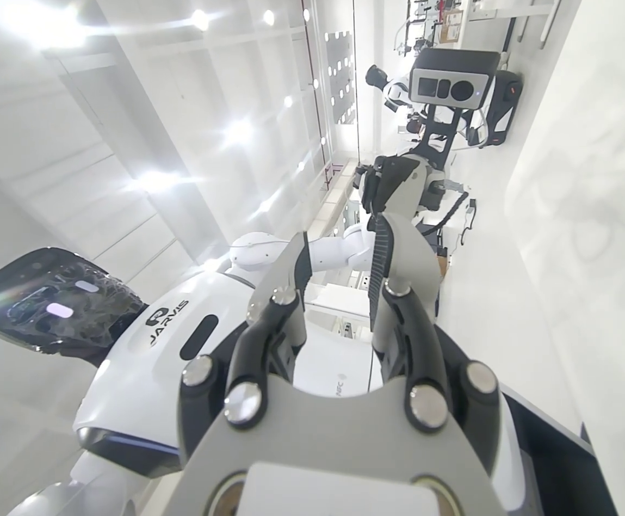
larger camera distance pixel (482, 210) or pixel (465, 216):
pixel (465, 216)
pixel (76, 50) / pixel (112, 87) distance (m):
0.4
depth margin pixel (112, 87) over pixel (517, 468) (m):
2.8
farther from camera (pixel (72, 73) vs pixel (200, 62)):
pixel (200, 62)
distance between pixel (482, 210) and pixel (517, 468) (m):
3.1
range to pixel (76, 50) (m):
2.8
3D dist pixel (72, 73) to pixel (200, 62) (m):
1.6
